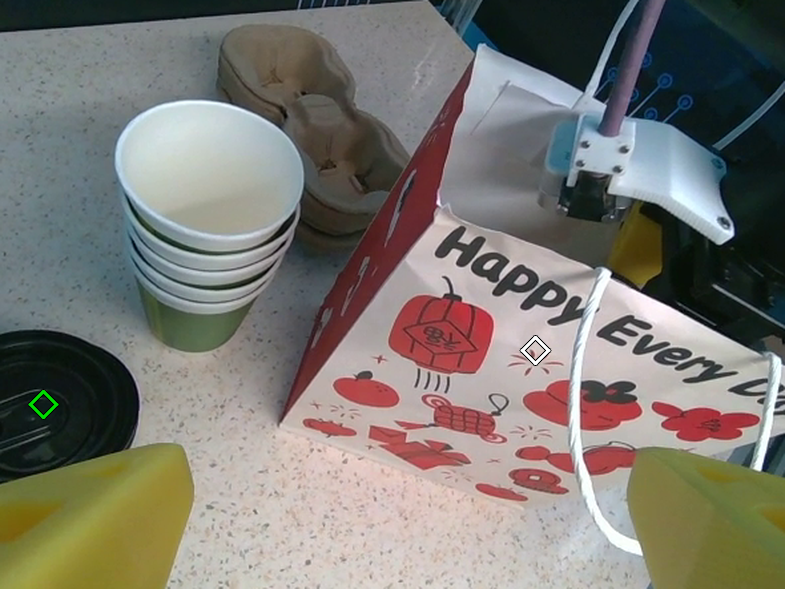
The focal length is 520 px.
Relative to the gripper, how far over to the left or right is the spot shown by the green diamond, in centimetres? 20.4 to the left
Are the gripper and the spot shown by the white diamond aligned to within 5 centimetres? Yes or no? no
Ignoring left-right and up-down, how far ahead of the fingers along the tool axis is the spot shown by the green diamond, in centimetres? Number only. 15.3
